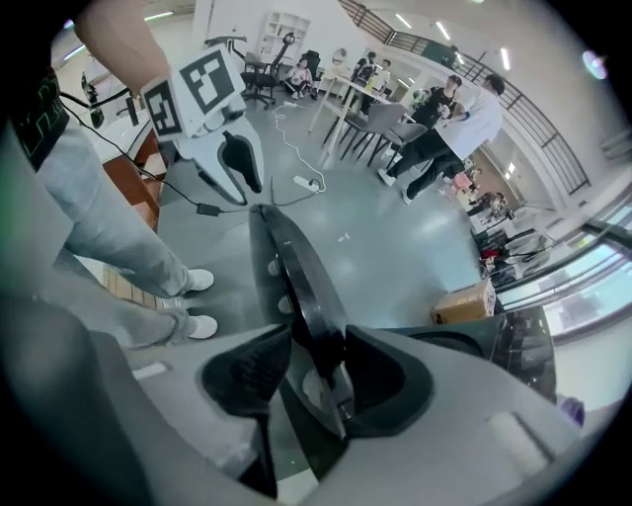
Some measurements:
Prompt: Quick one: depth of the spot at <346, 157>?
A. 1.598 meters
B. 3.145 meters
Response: A

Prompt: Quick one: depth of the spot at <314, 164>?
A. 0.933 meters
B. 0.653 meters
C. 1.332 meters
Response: C

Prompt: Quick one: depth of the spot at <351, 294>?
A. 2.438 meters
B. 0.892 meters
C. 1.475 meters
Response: B

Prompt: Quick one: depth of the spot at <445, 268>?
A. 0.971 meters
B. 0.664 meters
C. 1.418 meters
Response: C

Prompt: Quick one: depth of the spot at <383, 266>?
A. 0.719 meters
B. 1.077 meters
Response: B

